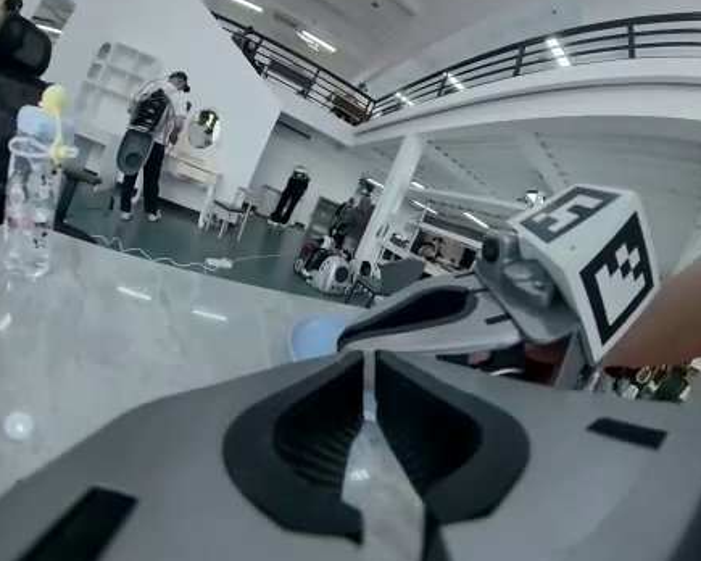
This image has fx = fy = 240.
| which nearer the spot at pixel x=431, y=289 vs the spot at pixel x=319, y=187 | The spot at pixel x=431, y=289. |
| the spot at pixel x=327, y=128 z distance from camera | 15 ft. |
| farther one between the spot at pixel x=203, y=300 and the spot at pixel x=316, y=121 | The spot at pixel x=316, y=121. |
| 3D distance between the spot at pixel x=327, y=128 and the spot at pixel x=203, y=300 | 17 ft. |
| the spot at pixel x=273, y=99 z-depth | 10 ft. |
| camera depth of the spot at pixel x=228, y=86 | 8 ft. |
